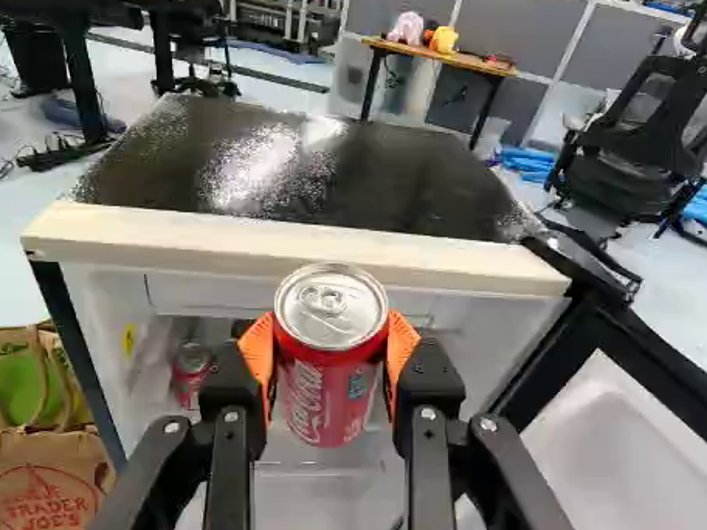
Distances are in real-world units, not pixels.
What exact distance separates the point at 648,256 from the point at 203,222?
2.721 m

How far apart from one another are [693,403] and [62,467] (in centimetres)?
84.5

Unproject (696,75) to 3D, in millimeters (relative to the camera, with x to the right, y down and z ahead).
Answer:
(1195, -663, 1345)

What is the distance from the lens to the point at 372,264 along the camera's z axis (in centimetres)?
29.3

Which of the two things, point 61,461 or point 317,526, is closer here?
point 61,461

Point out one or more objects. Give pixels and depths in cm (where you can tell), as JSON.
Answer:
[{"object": "red drink can", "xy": [332, 382]}, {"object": "fridge", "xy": [281, 240], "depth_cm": 29.2}]

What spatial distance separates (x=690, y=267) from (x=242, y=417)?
297.5cm

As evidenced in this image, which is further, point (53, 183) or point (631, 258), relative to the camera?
point (631, 258)

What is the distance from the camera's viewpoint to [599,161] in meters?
1.716

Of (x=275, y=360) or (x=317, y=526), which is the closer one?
(x=275, y=360)

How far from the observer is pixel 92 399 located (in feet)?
1.156

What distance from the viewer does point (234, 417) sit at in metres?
0.122

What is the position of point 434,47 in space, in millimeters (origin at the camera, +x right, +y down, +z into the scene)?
(562, -1515, 2619)

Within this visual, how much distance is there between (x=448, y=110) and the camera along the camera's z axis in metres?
3.103

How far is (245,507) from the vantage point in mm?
96

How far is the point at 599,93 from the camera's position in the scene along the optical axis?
112.36 inches

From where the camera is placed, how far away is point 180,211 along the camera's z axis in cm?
29.9

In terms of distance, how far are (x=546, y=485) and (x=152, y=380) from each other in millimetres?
445
